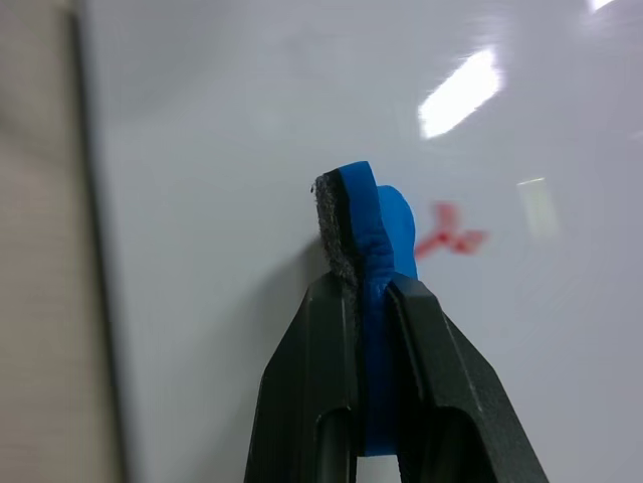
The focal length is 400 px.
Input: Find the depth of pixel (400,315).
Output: 7.4 centimetres.
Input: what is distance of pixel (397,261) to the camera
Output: 9.7 centimetres.
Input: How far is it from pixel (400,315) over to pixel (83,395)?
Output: 10.2 centimetres.
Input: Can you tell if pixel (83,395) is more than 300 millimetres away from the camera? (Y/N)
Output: N.
